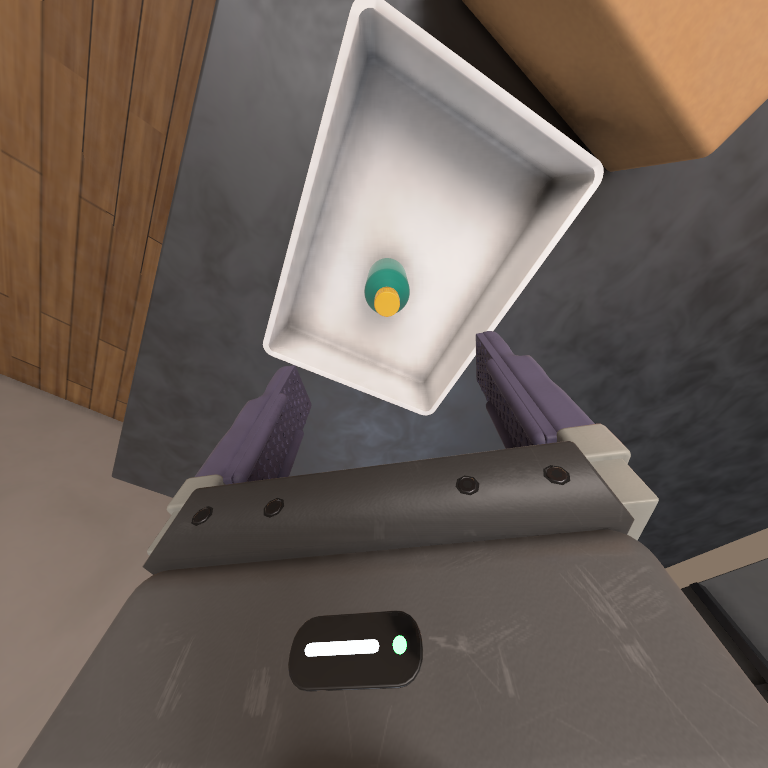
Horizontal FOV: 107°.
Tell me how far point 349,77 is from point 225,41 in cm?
15.5

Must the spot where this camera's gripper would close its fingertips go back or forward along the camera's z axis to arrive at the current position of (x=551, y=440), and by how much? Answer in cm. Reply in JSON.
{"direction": "back", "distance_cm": 7.5}

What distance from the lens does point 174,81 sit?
0.817m

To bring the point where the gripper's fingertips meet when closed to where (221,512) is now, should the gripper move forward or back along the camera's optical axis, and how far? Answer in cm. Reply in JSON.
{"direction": "back", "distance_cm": 8.8}

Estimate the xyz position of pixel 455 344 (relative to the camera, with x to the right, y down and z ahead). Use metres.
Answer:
(0.112, -0.062, 0.440)

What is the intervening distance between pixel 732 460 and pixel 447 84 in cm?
90.6

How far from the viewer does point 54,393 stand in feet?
4.668

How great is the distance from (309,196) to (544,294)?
0.355 meters

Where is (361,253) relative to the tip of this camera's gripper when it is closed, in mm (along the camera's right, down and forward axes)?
(-33, -178, 243)

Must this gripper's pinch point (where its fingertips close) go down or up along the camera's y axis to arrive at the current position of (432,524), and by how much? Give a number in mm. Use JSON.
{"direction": "down", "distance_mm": 33}

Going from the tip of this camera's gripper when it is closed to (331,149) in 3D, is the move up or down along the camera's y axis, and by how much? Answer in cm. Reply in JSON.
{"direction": "up", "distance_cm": 24.2}

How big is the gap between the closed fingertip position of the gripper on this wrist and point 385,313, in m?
0.170

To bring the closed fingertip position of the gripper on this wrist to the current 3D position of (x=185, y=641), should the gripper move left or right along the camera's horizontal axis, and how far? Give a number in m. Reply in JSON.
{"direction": "left", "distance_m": 0.033}

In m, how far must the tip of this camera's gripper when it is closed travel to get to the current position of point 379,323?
0.311

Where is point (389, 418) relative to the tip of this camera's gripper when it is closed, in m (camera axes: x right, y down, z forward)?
(0.009, 0.076, 0.408)

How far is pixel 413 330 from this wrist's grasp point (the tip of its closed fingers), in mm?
317

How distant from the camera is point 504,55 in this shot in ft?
0.970

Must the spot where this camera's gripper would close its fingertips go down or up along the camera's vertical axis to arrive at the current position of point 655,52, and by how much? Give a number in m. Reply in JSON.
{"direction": "up", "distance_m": 0.237}

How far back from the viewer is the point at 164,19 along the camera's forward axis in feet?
2.475

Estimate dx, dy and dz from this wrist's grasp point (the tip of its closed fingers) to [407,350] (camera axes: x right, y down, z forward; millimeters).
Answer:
(38, -50, 323)
